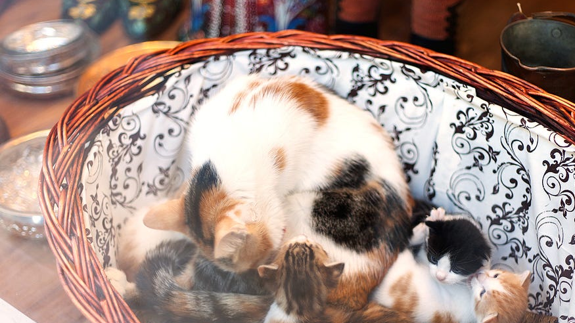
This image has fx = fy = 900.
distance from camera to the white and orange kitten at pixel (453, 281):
93.9 centimetres
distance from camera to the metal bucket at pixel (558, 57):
109.7 centimetres
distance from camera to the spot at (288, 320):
87.3 centimetres
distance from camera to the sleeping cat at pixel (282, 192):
94.0 centimetres
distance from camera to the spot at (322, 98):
99.7 centimetres
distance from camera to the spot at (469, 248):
94.7 centimetres
